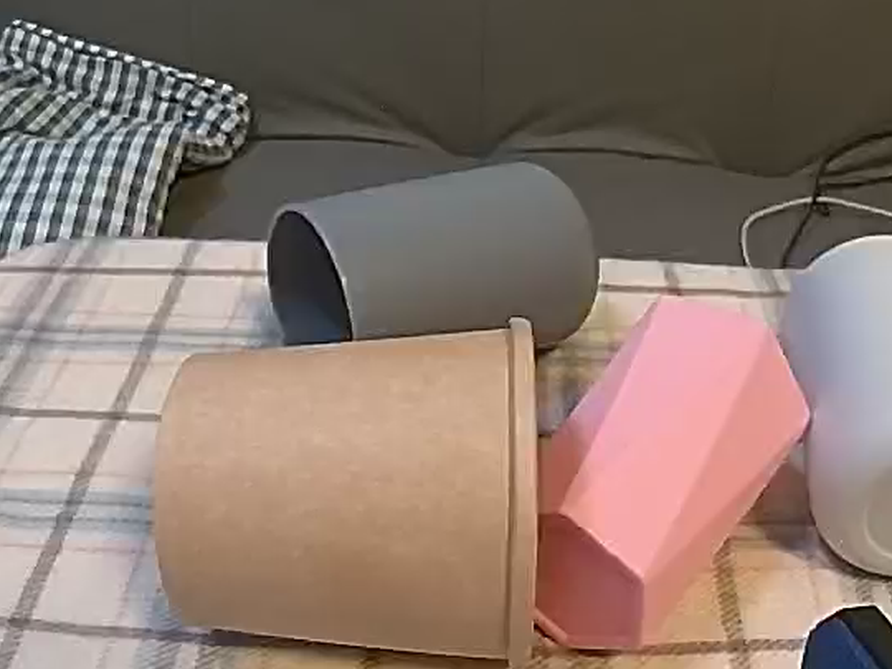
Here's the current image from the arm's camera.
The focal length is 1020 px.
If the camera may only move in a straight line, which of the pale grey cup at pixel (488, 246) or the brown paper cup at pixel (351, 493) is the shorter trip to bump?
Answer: the brown paper cup
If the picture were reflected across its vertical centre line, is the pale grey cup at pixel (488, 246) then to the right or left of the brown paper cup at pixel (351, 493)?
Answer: left
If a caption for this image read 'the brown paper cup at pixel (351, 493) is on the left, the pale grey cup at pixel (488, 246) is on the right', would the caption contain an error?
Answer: no
